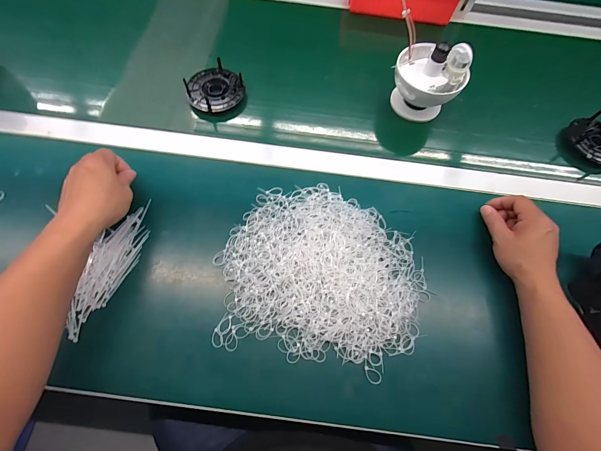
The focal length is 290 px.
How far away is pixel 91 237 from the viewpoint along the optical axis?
1.094 ft

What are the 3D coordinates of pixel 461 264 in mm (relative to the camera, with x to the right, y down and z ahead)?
(228, 55, 410)

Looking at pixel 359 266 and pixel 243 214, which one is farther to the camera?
pixel 243 214

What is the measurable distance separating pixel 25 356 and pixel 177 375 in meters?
0.15

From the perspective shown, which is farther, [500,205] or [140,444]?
[140,444]

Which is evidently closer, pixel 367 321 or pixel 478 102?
pixel 367 321

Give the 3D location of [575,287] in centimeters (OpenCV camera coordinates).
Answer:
(37.9, 8.6, 39.9)

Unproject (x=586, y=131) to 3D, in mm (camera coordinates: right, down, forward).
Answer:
(490, -161, 496)

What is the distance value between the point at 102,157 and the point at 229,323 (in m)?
0.27

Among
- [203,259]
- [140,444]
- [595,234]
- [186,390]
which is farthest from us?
[140,444]

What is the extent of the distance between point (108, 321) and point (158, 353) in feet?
0.26

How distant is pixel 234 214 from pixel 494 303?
1.253ft

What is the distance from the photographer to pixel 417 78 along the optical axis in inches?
18.42

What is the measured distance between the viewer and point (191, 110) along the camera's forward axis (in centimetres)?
50.9

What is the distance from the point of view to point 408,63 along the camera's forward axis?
1.580ft

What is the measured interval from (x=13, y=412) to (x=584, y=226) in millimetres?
747

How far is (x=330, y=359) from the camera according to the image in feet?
1.19

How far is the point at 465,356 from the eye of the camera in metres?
0.37

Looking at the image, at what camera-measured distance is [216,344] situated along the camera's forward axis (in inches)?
14.38

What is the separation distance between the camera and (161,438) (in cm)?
46.3

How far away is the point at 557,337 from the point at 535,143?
333 mm

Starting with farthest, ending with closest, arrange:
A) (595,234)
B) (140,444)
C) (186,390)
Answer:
(140,444), (595,234), (186,390)

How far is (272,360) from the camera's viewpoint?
0.36 metres
